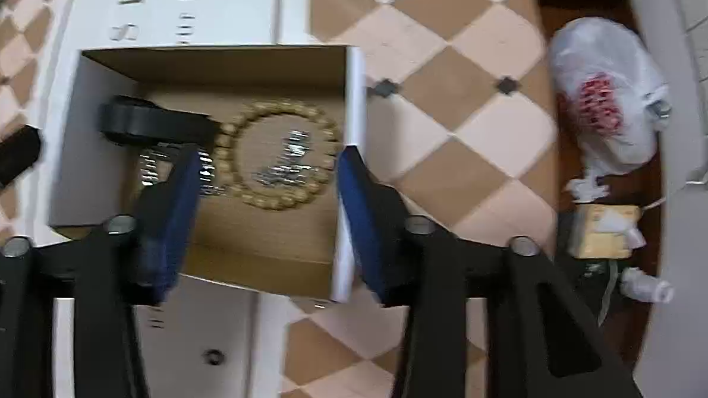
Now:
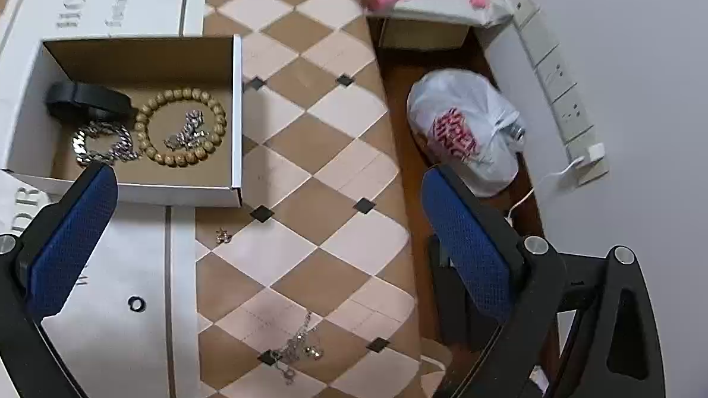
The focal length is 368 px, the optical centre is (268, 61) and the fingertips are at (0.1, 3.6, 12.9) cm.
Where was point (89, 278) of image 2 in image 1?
[164, 322]
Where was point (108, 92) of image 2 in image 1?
[175, 116]
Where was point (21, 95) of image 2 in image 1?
[61, 126]
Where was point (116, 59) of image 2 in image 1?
[188, 64]
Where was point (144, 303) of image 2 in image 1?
[224, 357]
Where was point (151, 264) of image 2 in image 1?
[236, 320]
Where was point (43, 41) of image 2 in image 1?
[83, 52]
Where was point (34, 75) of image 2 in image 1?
[74, 99]
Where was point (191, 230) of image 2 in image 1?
[284, 297]
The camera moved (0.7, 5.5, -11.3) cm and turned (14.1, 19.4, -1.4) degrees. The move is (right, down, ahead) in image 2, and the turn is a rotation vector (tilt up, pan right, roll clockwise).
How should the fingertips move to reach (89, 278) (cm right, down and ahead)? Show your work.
In image 1: (164, 322)
Lens distortion: too large to triangulate
Depth by eye ≈ 23.5 cm
Right of the camera ≈ -14.6 cm
Down from the camera ≈ 17.7 cm
Offset = (right, down, depth) - fingertips = (-14.6, 17.7, 23.5) - (0.1, 3.6, 12.9) = (-14.7, 14.1, 10.6) cm
Between the fingers? no
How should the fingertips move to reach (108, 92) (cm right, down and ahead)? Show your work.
In image 1: (175, 116)
Lens distortion: small
Corrected for the turn = (175, 116) rotated by (-14.1, -19.4, 1.4) degrees = (5, 229)
Parallax in y = 229 - 92 = 137 px
Pixels from centre = 229 - 61 = 168 px
Depth = (focal length × move down - pixels from centre × move ahead) / parallax = (368 × 5.5 - 168 × (-11.3)) / 137 = (2024 - (-1898.4)) / 137 = 3922.4 / 137 = 28.6 cm
Right of the camera ≈ -13.4 cm
Down from the camera ≈ 2.6 cm
Offset = (right, down, depth) - fingertips = (-13.4, 2.6, 28.6) - (0.1, 3.6, 12.9) = (-13.5, -1.0, 15.7) cm
Between the fingers? no
